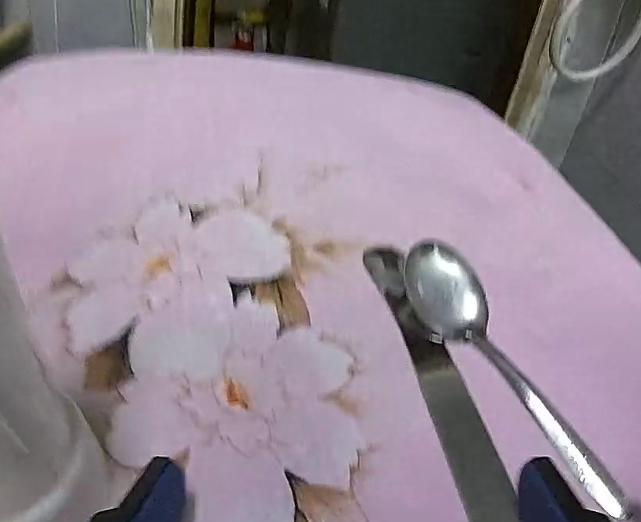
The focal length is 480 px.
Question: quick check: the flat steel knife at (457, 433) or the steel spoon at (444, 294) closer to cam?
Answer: The flat steel knife

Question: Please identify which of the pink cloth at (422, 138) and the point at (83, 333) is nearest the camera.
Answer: The point at (83, 333)

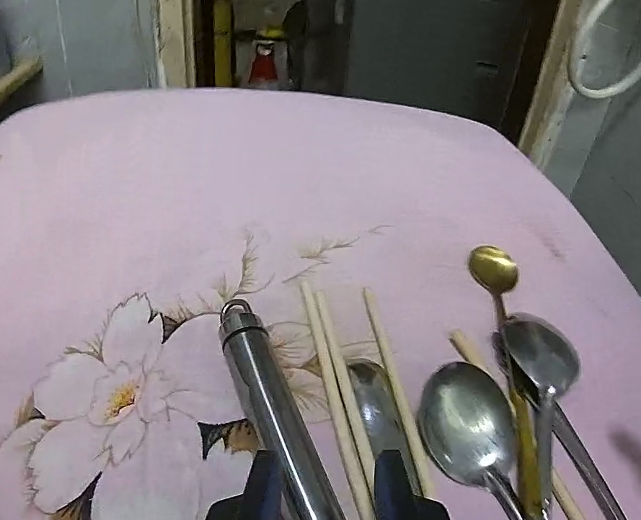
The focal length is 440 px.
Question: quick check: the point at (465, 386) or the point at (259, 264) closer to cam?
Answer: The point at (465, 386)

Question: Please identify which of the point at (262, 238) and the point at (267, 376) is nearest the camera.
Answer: The point at (267, 376)

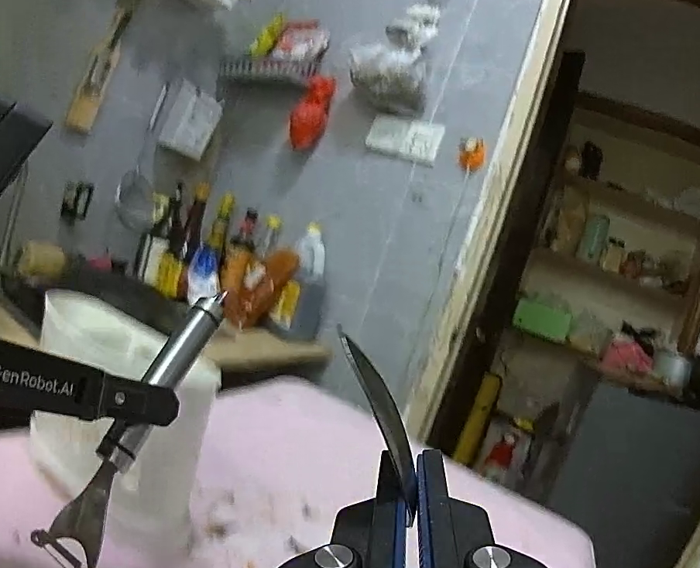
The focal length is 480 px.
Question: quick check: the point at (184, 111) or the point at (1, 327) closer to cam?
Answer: The point at (1, 327)

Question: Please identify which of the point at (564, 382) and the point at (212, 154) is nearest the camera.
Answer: The point at (212, 154)

